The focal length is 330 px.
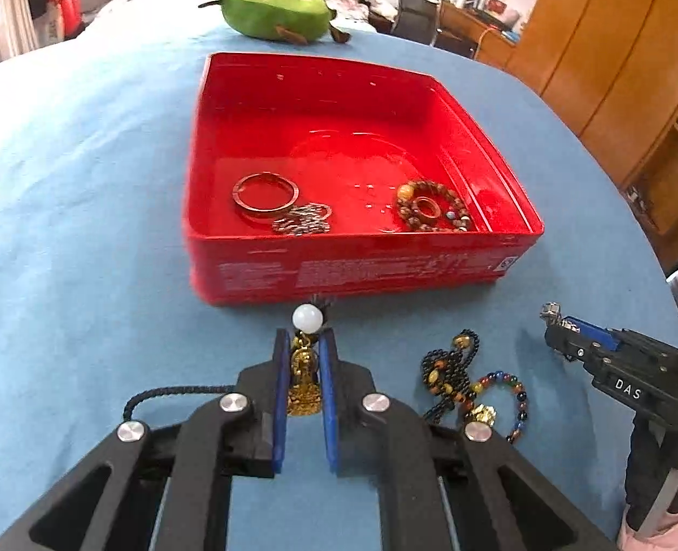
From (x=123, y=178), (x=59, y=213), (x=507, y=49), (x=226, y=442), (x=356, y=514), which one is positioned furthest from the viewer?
(x=507, y=49)

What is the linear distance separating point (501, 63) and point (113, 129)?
2.35m

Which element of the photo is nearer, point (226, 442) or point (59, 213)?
point (226, 442)

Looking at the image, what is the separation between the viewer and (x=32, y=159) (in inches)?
8.35

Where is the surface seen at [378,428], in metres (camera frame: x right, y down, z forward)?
(0.010, 0.035, 0.071)

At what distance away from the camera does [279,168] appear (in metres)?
0.28

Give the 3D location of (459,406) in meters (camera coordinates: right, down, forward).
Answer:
(0.084, 0.090, 0.205)

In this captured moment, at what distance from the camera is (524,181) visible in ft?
1.26

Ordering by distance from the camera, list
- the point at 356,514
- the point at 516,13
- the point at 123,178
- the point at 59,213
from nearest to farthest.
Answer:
the point at 356,514 → the point at 59,213 → the point at 123,178 → the point at 516,13

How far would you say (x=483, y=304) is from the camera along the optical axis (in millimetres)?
258

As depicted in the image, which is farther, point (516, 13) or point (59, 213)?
point (516, 13)

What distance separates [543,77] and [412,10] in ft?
3.40

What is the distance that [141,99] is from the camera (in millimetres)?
289

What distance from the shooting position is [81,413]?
13.8 centimetres

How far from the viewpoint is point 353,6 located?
1.78 m

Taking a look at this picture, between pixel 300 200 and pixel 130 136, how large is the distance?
18.5 cm

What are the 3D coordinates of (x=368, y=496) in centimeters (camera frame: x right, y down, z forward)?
(2.1, 13.0, 16.4)

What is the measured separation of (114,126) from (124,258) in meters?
0.17

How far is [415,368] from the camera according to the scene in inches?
8.42

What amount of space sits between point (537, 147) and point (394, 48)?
1.081 feet

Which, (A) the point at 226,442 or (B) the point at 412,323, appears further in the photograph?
(B) the point at 412,323

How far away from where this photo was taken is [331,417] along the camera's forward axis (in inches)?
3.01

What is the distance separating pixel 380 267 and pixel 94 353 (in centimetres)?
18.8
